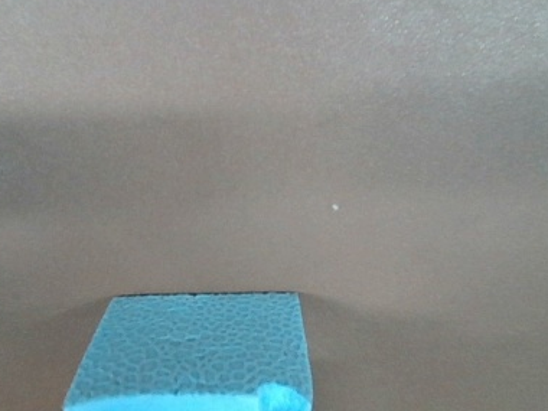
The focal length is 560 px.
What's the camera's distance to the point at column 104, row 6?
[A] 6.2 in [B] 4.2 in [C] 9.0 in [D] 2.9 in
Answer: [A]
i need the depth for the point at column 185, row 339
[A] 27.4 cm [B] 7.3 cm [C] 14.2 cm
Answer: [C]
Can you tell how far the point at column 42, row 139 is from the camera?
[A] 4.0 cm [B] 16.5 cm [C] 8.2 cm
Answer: [B]
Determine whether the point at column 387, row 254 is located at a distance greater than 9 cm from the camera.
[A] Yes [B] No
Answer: [A]
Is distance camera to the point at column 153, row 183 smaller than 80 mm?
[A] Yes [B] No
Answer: [B]
